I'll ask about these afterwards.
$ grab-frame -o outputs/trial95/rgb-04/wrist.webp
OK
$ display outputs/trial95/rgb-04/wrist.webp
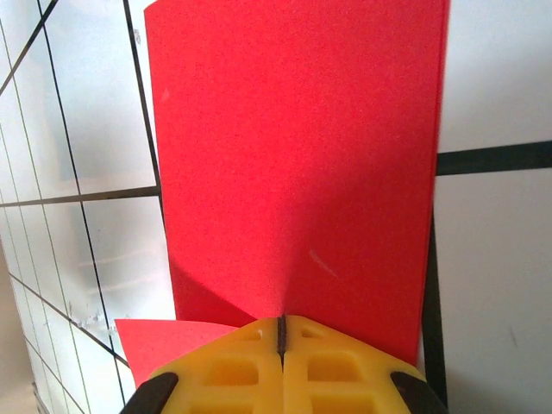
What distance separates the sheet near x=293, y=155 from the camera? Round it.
8 centimetres
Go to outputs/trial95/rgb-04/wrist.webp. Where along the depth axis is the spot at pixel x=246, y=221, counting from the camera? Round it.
10 centimetres
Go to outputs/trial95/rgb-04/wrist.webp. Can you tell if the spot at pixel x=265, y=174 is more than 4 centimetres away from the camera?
yes
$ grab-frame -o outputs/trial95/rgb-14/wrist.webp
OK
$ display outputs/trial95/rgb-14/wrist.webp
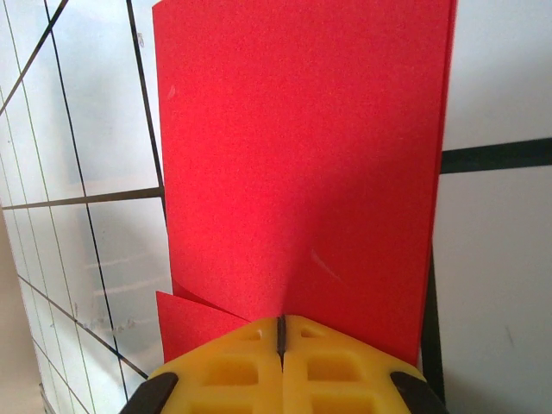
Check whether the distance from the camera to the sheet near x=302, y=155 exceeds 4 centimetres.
yes
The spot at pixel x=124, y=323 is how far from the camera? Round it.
19 centimetres
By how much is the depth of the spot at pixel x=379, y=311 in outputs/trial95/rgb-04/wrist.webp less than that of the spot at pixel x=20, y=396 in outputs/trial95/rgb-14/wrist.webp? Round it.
47 centimetres
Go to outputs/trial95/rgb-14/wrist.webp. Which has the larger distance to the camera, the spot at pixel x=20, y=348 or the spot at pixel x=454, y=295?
the spot at pixel x=20, y=348
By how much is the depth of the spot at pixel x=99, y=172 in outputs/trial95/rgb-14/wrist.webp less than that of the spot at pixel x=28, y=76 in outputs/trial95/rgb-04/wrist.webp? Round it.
5 centimetres
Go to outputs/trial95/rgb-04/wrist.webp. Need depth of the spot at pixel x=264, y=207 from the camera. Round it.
9 centimetres
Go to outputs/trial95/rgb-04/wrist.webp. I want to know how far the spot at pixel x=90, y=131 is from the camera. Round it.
17 centimetres
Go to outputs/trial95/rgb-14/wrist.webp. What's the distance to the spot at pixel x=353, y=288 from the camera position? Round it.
8 centimetres
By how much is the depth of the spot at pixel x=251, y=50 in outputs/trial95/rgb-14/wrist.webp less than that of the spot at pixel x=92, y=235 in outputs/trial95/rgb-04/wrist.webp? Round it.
11 centimetres
